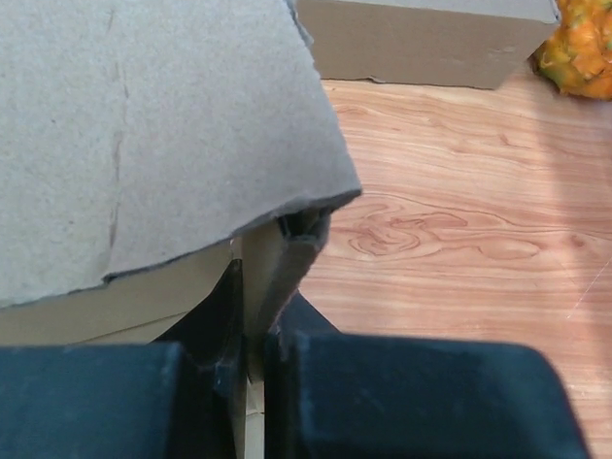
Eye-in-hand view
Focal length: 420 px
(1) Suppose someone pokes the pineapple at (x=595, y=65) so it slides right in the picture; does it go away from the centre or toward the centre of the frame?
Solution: Away from the centre
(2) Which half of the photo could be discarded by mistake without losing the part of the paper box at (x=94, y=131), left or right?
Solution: Right
